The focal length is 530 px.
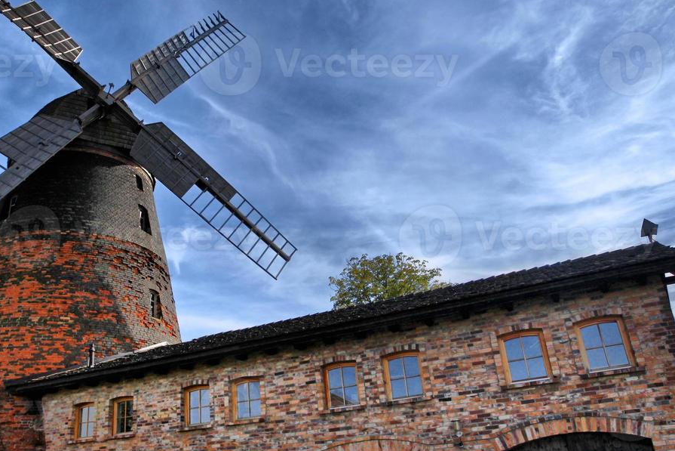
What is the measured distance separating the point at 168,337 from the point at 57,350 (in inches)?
158

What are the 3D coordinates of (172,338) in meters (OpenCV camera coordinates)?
(-5.90, 4.05, 17.92)

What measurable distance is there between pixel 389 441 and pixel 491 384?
7.35ft

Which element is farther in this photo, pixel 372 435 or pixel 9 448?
pixel 9 448

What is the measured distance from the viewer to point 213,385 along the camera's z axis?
12095 millimetres

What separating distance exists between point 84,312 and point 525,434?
12.4 m

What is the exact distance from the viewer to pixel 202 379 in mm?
12265

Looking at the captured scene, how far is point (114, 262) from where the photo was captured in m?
16.4

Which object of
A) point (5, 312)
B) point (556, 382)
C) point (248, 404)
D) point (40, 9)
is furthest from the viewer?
point (40, 9)

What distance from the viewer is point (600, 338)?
9867 millimetres

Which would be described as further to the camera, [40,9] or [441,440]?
[40,9]

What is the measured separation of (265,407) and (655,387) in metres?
7.32

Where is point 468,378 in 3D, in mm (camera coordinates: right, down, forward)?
(2458, 2932, 10149)

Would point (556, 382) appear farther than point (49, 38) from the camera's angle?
No

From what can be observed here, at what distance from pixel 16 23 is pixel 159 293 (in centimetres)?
1017

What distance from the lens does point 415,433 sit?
10121 millimetres

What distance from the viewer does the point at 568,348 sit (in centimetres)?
987

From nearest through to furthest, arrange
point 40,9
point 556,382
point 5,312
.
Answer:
1. point 556,382
2. point 5,312
3. point 40,9

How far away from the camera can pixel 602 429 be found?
9161 millimetres

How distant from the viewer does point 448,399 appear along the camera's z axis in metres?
10.1

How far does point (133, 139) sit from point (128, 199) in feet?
7.82

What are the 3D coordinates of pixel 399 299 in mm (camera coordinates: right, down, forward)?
(1390, 1754, 12343)

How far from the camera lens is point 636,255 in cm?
1010
